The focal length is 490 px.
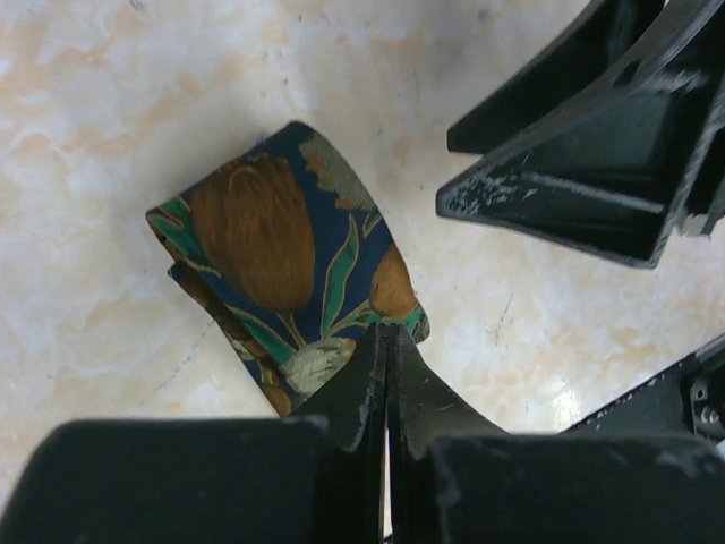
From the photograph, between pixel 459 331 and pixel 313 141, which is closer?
pixel 313 141

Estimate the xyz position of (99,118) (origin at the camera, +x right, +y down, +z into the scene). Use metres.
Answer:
(-0.105, -0.061, 0.199)

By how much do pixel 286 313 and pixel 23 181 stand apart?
4.63 inches

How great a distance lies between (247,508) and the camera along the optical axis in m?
0.030

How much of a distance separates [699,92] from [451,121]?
13.8 cm

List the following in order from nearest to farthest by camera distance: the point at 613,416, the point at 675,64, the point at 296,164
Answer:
the point at 675,64 → the point at 296,164 → the point at 613,416

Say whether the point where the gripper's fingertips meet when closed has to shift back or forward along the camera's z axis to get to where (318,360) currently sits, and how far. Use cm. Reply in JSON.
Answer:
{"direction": "forward", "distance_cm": 2.6}

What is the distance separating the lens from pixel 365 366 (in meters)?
0.107

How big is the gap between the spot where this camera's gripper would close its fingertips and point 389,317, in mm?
41

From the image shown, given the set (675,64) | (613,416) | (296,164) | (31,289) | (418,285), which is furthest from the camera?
(613,416)

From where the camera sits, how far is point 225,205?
0.172 m

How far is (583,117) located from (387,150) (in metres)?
0.116

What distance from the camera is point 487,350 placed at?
11.40 inches

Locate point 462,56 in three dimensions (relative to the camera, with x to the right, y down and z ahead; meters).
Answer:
(0.053, -0.114, 0.255)

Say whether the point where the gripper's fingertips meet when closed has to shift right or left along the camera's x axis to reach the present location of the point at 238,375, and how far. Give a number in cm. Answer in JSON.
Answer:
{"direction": "left", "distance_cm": 6.6}

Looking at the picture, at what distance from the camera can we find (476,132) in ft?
0.719

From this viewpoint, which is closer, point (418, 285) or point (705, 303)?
point (418, 285)

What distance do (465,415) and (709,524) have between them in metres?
0.053

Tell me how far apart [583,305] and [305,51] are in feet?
0.750

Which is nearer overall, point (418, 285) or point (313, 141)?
point (313, 141)

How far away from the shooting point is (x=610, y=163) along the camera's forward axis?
0.156 m

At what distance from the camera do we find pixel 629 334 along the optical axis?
1.097ft

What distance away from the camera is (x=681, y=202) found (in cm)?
14.6

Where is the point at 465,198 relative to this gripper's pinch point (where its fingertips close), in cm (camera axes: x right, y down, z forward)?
(3.0, -4.6, 3.0)

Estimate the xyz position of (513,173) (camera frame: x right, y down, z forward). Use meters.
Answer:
(0.053, -0.034, 0.167)

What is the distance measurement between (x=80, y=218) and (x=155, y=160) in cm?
3.8

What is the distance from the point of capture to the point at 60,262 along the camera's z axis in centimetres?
20.2
